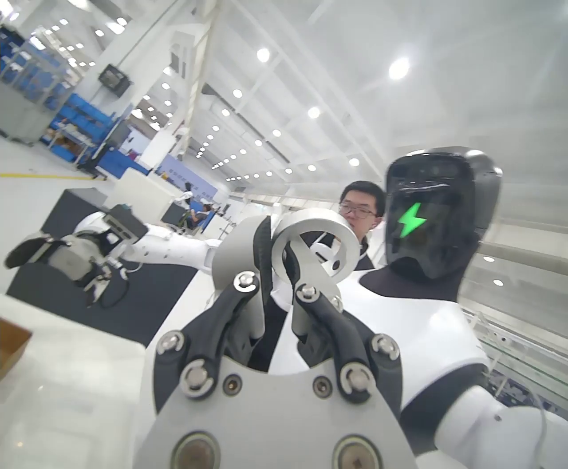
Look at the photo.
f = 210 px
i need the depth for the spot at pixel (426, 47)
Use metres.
Depth: 3.2 m.
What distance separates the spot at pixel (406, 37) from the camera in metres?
Its depth is about 3.2 m.
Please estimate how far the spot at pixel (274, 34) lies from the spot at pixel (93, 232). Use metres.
Best guess: 5.7 m.
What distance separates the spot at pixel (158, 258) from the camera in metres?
Maybe 0.5 m.
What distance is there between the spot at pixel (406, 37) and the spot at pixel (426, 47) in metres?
0.4 m
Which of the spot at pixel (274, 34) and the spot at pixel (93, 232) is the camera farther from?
The spot at pixel (274, 34) is the more distant one.
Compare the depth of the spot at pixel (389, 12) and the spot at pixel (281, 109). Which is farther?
The spot at pixel (281, 109) is deeper.
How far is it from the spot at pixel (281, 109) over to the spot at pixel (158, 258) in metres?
Roughly 6.5 m in a straight line.
